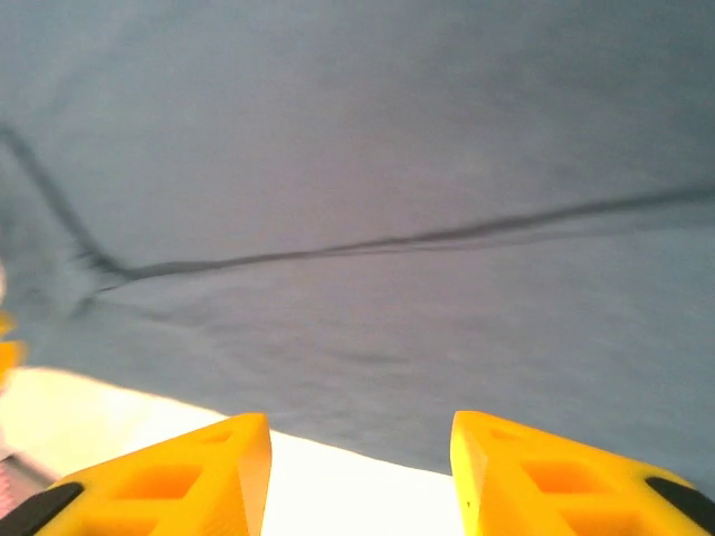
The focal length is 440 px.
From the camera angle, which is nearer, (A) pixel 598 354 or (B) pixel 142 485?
(B) pixel 142 485

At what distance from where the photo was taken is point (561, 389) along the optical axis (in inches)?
6.47

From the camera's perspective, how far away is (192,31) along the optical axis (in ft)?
0.750

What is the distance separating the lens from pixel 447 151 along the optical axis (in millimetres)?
168

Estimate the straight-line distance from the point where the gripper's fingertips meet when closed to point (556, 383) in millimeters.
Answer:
105

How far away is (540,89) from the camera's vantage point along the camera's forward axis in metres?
0.146

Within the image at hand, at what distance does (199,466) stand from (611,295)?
0.139 metres

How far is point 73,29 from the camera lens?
0.947ft

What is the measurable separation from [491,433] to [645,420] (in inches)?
4.27

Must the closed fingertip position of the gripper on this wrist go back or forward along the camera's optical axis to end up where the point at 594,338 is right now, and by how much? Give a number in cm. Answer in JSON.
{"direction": "forward", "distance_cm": 6.1}

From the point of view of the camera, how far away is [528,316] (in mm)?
165

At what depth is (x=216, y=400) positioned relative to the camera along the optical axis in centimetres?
29.2

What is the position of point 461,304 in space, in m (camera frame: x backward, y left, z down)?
(-0.179, -0.045, 0.014)

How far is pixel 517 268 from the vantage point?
16.4cm

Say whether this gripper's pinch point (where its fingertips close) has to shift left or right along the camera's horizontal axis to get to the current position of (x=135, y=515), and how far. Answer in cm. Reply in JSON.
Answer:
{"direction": "left", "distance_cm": 3.0}

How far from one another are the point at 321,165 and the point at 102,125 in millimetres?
188

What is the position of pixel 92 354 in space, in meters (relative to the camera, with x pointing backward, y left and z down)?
(-0.383, 0.229, 0.075)

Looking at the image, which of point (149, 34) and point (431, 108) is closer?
point (431, 108)

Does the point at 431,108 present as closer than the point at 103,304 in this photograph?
Yes

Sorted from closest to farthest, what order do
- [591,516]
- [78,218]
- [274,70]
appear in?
[591,516], [274,70], [78,218]

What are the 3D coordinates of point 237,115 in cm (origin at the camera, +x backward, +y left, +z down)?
(-22.4, 5.9, -7.9)

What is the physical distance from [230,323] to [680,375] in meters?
0.219

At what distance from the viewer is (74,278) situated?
370 millimetres

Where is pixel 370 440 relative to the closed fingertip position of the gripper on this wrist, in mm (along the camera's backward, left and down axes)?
(-131, -8, 52)

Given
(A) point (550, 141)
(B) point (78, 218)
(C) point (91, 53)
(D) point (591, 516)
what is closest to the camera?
(D) point (591, 516)

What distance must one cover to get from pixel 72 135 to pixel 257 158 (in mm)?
190

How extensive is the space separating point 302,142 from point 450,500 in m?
0.182
